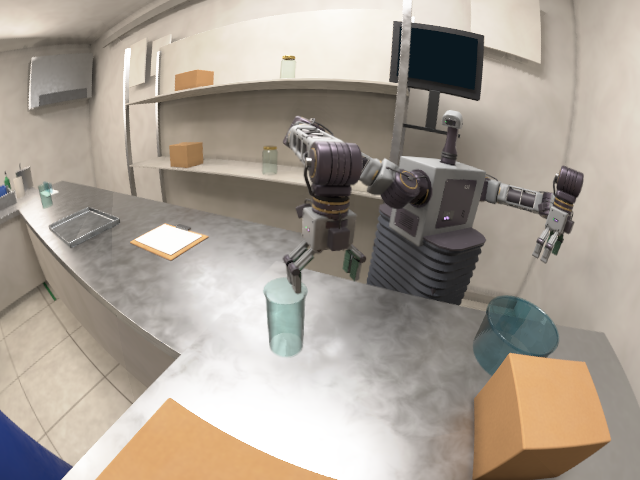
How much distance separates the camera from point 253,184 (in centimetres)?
211.9

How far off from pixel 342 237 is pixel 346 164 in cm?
11.8

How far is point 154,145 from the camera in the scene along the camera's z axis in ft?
9.02

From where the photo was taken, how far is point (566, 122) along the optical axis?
4.132ft

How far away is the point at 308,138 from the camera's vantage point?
1.509 ft

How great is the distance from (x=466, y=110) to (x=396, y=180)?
1.38 m

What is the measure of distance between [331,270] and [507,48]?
7.318 feet

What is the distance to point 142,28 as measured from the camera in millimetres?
2105

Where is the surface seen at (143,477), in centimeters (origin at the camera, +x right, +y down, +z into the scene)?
(-16.4, 22.0, 13.4)

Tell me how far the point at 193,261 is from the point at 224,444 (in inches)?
30.53

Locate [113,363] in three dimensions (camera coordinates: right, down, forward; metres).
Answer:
(-1.326, 0.793, 1.209)

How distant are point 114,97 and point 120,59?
1.942 feet

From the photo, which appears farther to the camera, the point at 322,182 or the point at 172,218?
the point at 172,218

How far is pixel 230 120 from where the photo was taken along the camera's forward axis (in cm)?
194.8

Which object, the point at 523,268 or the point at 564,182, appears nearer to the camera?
the point at 564,182

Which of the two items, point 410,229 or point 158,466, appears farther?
point 410,229

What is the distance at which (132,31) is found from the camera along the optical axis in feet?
7.10

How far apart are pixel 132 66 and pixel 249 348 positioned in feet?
12.16

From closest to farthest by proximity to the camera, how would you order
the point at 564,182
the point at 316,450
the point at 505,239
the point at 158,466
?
the point at 158,466 < the point at 316,450 < the point at 564,182 < the point at 505,239

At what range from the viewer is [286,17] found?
4.742 ft

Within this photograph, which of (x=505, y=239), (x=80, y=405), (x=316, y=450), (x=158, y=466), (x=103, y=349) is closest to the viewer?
(x=158, y=466)

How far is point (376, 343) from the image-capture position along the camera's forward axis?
1.986 ft

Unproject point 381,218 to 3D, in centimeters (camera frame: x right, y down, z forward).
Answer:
(26.8, -9.4, 113.3)
